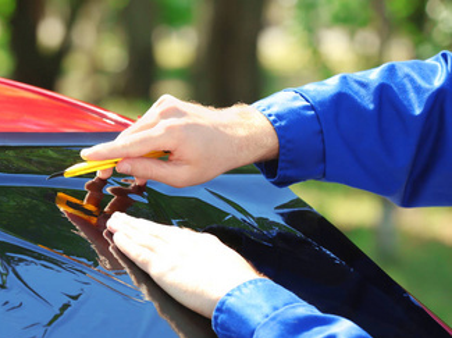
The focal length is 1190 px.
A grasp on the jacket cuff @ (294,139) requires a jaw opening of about 0.10m.
